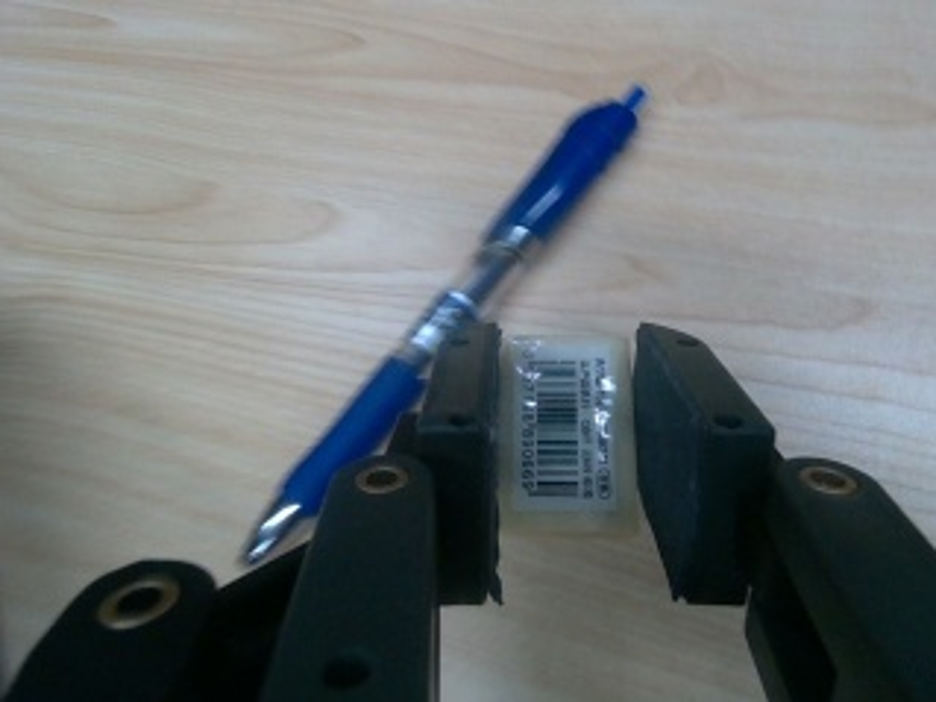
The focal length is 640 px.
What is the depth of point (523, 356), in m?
0.10
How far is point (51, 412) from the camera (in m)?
0.16
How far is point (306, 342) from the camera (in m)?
0.16
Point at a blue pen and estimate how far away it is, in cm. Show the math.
Location: (588, 145)
Opposite edges: (254, 563), (635, 87)
Span in pixels = √((635 − 254)² + (563 − 87)²) = 610 px
True span ≈ 14.6 cm
Distance = focal length × true span ÷ span in pixels = 640 × 14.6 ÷ 610 = 15.3 cm
